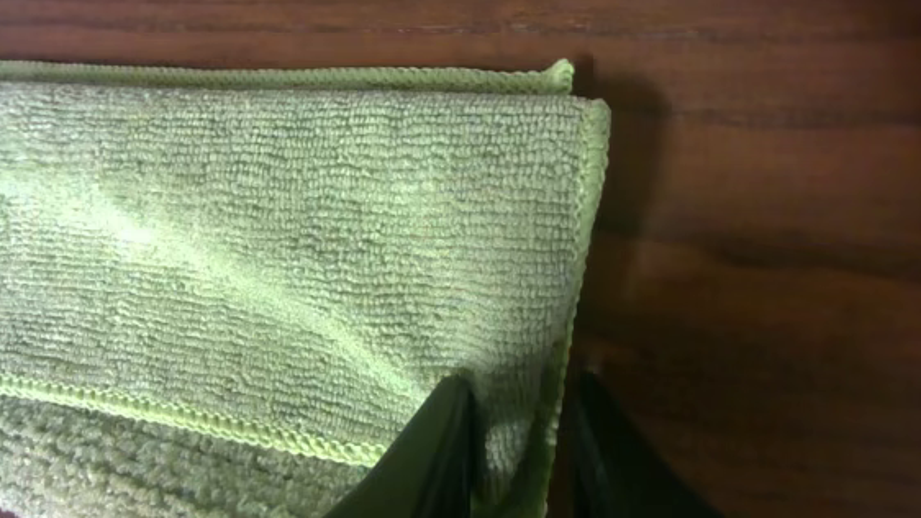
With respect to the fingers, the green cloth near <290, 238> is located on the left.
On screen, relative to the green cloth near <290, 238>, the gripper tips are lower.
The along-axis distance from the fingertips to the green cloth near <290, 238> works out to 2.6 cm.
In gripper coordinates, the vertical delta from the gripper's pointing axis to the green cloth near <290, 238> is 2.2 cm up.
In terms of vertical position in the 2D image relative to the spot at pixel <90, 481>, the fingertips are further up.
